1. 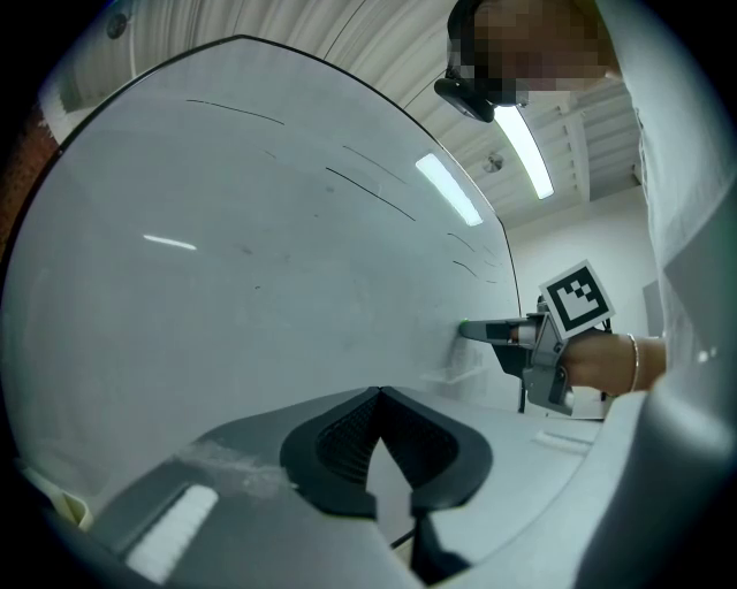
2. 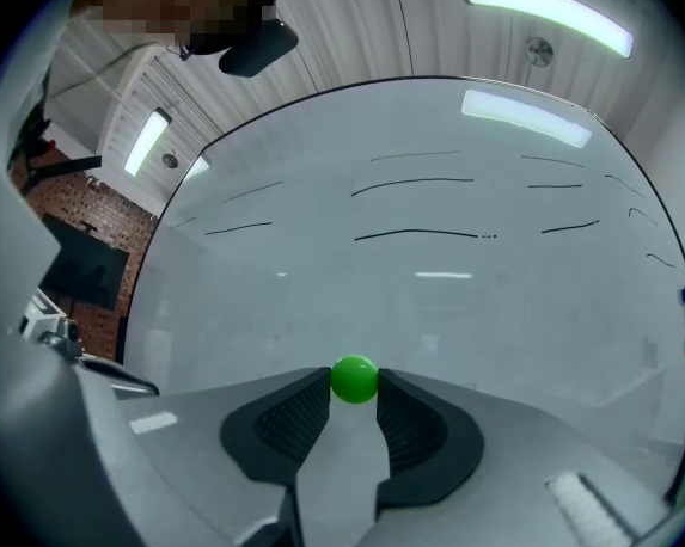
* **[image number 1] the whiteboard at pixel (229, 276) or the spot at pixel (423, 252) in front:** the whiteboard at pixel (229, 276)
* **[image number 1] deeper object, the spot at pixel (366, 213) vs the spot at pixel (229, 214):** the spot at pixel (366, 213)
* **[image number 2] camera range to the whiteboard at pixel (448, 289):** 4 inches
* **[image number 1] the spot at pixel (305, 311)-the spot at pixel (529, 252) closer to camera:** the spot at pixel (305, 311)
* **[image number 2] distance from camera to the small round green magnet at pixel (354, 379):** 4 inches
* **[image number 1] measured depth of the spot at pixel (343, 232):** 6 inches
